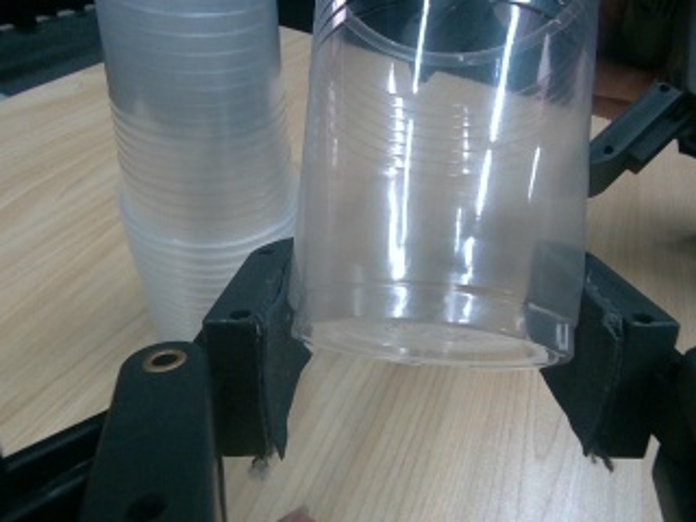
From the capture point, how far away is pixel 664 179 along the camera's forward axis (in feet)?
1.369

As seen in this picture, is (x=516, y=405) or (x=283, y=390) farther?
(x=516, y=405)

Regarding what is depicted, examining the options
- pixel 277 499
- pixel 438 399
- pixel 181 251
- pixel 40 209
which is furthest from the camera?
pixel 40 209

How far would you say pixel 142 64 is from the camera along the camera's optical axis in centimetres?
13.8

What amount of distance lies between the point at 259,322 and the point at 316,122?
37 mm

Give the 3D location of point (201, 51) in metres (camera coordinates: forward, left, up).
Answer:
(0.137, 0.042, 0.060)

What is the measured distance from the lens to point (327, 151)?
8.3cm

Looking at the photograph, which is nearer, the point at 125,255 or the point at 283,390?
the point at 283,390

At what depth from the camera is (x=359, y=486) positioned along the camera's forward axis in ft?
0.657

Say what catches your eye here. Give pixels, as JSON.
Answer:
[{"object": "single clear plastic cup", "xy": [446, 185]}]

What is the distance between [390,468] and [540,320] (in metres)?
0.154

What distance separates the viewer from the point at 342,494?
0.197 meters

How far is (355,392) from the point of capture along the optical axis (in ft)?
0.765

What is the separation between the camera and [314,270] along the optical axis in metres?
0.083

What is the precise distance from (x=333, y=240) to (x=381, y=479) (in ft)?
0.517

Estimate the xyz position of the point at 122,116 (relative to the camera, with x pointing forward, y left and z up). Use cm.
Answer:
(15.1, 7.0, 4.5)

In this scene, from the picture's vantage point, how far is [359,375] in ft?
0.791
